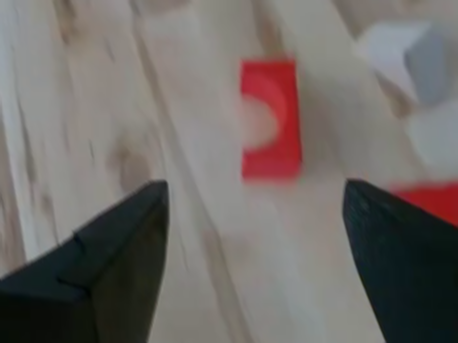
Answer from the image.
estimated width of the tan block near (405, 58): 0.044 meters
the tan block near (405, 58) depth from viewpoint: 0.234 meters
